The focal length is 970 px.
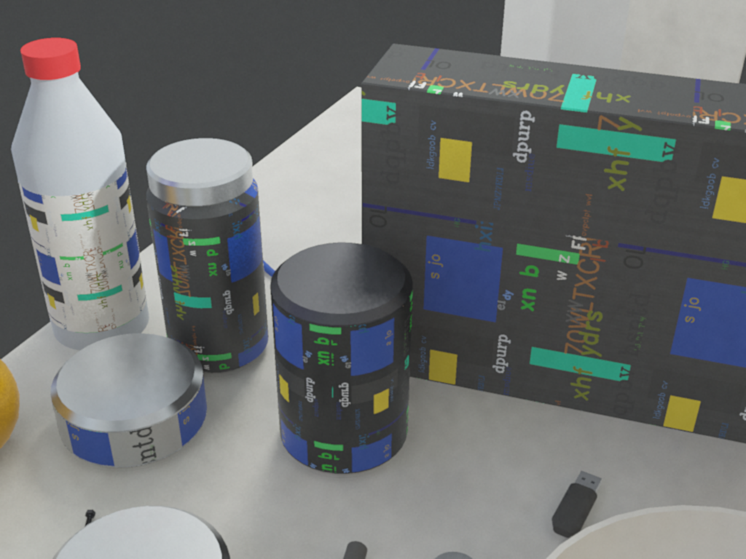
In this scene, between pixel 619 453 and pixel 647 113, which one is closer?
pixel 647 113

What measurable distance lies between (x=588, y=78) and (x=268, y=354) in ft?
0.862

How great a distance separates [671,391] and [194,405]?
0.270m

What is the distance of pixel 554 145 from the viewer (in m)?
0.489

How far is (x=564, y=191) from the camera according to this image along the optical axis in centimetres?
50.2

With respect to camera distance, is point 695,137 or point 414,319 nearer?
point 695,137

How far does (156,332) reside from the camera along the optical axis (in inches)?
25.17

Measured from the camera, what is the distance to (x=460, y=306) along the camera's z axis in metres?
0.562

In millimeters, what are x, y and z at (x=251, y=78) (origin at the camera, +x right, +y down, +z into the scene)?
(-336, -555, 2676)

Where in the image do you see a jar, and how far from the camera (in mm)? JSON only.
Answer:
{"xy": [209, 250], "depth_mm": 548}

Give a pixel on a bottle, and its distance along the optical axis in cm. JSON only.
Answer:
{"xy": [77, 202], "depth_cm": 56.3}

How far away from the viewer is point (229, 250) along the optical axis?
553 mm

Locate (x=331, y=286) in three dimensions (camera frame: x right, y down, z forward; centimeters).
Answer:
(-2.1, 0.4, 49.2)

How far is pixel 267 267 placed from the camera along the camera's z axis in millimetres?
696

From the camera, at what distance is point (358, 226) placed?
29.67 inches

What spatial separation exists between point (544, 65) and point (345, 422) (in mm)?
220

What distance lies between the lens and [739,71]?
173.4 cm

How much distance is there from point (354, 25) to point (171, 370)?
2618 mm
